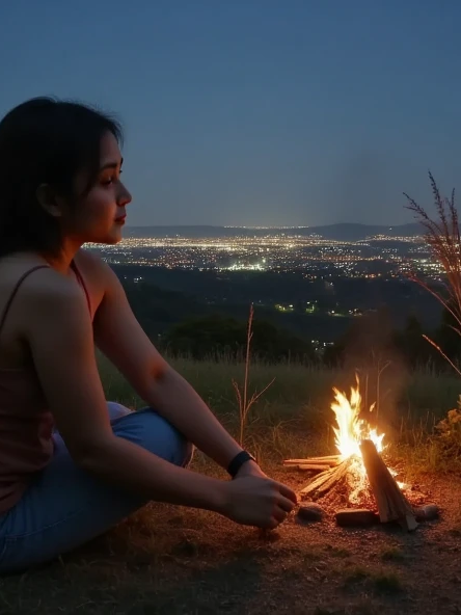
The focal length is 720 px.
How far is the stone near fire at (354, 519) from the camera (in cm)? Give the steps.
Edge pixels: (334, 518), (379, 518)
Actual size ~ 16.6 cm
Apparent size = 379 - 334 = 45 px
Distance from the camera = focal length * actual size / apparent size = 720 * 16.6 / 45 = 265.6 cm
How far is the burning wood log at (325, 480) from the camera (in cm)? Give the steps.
Edge pixels: (299, 494), (351, 460)
Actual size ~ 26.2 cm
Apparent size = sqrt((351 - 299)**2 + (494 - 460)**2) = 62 px
Distance from the camera = focal length * actual size / apparent size = 720 * 26.2 / 62 = 304.3 cm
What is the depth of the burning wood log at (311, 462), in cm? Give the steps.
Edge pixels: (283, 466), (340, 461)
Actual size ~ 25.6 cm
Apparent size = sqrt((340 - 283)**2 + (466 - 461)**2) = 57 px
Distance from the camera = focal length * actual size / apparent size = 720 * 25.6 / 57 = 323.4 cm
